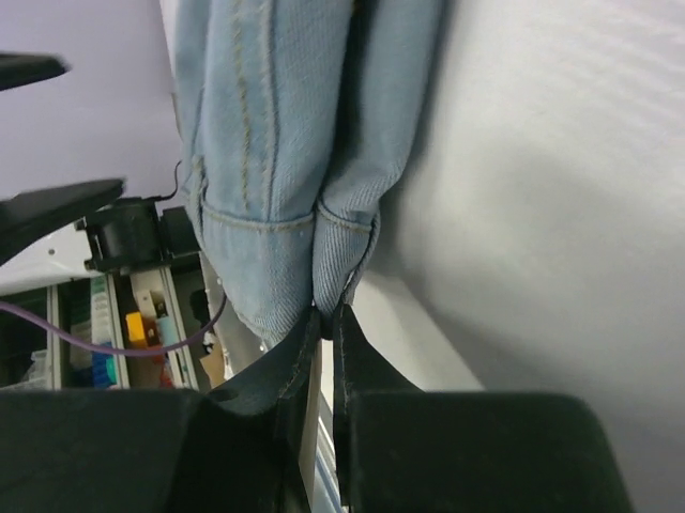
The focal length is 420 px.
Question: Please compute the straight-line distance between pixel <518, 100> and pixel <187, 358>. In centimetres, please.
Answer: 246.5 centimeters

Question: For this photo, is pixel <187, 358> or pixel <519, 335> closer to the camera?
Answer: pixel <519, 335>

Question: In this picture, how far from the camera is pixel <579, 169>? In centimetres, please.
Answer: 8.1 centimeters

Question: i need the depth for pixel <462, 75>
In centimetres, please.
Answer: 10.3 centimeters

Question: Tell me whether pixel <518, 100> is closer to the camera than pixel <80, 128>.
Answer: yes

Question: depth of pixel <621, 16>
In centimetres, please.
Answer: 6.8 centimeters

